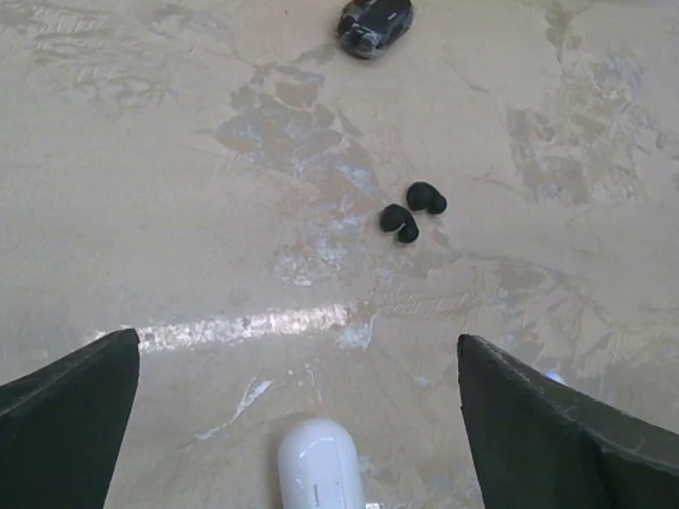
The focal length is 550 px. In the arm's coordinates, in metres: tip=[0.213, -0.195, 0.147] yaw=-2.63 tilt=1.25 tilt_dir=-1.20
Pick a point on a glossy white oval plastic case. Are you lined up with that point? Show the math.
Glossy white oval plastic case: pixel (320, 490)
Going straight down, the gripper lands at: (200, 401)
Error right in the image ≈ 0.055 m
Error up in the image ≈ -0.040 m
Image right, in the arm's axes = (cos(yaw), sin(yaw)) = (cos(-2.63), sin(-2.63)) = (-0.872, -0.490)
Image up, in the arm's axes = (-sin(yaw), cos(yaw)) = (0.490, -0.872)
Move = error right · image right + error up · image up = 0.055 · (-0.872, -0.490) + (-0.040) · (0.490, -0.872) = (-0.068, 0.008) m
Goal = tip + move = (0.213, -0.195) + (-0.068, 0.008) = (0.145, -0.187) m
Distance to move = √((-0.068)² + 0.008²) = 0.068 m
Lined up (within 0.02 m)? 0.068 ≥ 0.02, so no
